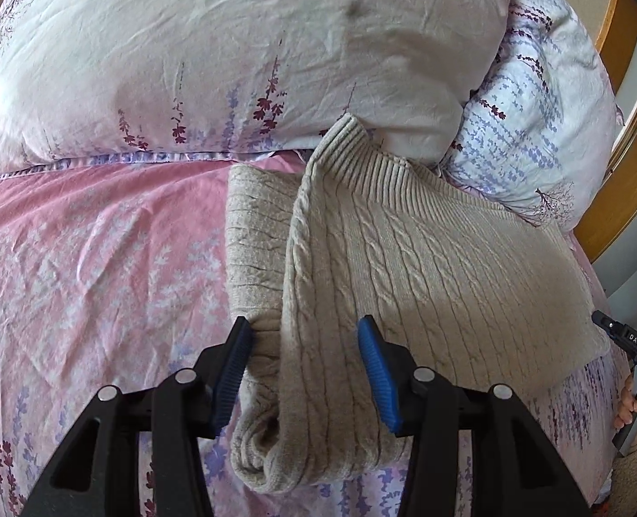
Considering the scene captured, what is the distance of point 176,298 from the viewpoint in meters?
0.135

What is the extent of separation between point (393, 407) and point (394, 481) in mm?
83

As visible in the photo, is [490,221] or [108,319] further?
[490,221]

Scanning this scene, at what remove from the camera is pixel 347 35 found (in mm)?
131

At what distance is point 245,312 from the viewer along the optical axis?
0.117 meters

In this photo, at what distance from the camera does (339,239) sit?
0.159m

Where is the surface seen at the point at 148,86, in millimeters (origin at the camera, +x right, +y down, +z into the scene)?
(-103, -106, 121)

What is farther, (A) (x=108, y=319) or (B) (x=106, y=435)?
(A) (x=108, y=319)

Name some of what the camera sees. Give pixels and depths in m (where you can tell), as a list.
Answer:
- beige cable-knit sweater (420, 268)
- bed (83, 254): 0.126 m

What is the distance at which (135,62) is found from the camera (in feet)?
0.345

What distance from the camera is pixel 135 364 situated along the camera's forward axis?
106mm

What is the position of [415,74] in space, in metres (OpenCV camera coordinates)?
(0.078, -0.143, 0.171)

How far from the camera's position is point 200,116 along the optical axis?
15.6 cm

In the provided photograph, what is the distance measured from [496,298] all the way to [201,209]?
224 mm

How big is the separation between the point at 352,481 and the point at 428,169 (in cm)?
28.0

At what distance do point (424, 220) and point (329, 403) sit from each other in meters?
0.156

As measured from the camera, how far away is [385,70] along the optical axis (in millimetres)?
160

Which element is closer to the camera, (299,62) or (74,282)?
(74,282)
